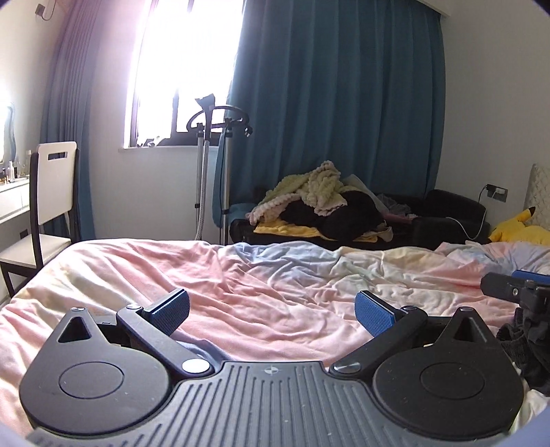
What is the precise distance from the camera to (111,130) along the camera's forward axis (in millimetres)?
1450

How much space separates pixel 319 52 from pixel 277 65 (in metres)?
0.309

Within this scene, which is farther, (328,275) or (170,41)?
(170,41)

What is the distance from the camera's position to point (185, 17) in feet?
4.341

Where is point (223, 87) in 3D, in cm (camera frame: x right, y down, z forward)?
(-31.9, -95.9, 153.2)

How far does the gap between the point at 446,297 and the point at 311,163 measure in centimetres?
132.1

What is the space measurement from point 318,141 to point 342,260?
3.931ft

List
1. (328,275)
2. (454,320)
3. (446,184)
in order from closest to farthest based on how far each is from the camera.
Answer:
(454,320)
(328,275)
(446,184)

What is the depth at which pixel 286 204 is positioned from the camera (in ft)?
4.665

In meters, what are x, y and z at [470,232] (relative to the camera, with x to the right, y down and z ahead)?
(1.147, 0.012, 1.163)

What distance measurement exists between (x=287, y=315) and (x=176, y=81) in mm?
1739

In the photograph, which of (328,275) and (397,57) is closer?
(328,275)

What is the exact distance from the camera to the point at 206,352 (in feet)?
0.938

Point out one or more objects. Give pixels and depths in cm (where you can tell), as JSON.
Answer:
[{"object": "bed", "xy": [241, 285], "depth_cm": 49.3}, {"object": "sofa", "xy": [447, 220], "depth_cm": 114.0}, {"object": "dark garment", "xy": [531, 347]}]

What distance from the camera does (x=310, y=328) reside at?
404 mm

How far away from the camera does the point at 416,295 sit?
51.6 cm

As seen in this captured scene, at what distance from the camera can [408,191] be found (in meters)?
1.850

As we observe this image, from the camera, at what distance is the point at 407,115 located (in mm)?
1608
